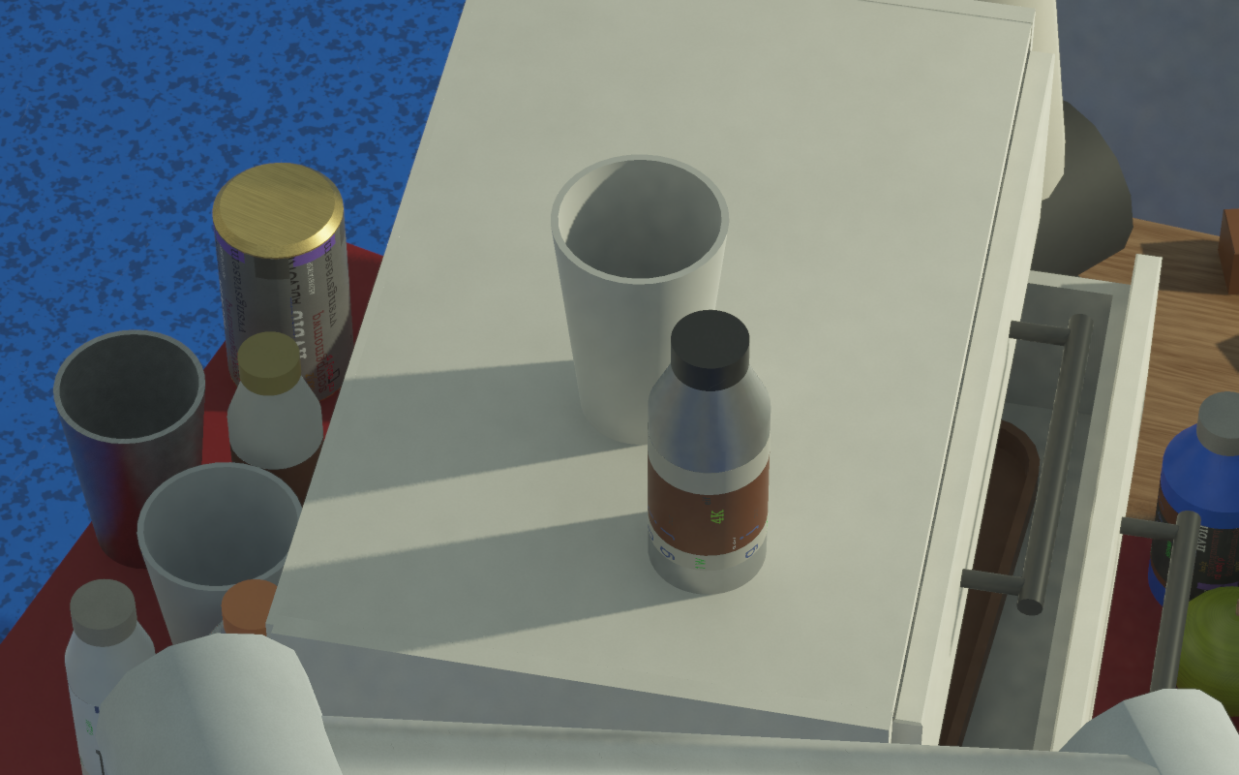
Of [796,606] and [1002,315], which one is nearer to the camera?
[796,606]

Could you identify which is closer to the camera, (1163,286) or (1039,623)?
(1039,623)

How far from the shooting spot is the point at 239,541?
7.319ft

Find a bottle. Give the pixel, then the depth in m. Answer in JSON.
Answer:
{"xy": [708, 458], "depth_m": 1.734}

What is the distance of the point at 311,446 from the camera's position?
7.263ft

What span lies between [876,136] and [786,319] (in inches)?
4.51

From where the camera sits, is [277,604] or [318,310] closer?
[277,604]

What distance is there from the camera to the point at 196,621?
2.17 m

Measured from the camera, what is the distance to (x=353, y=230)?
11.843ft

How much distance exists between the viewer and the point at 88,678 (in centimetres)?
211.9

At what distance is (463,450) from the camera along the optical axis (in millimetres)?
1846

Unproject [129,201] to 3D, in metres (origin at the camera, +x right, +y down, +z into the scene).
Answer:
(-0.393, -0.149, 3.632)

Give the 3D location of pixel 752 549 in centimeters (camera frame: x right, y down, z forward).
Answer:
(5.2, 6.4, 178.7)

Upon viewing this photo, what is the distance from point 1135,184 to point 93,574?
70.7 centimetres

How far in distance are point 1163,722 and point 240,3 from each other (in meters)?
2.19

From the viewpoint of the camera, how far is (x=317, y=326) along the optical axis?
2309mm

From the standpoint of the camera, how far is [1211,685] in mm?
2183

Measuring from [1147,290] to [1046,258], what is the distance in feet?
0.57
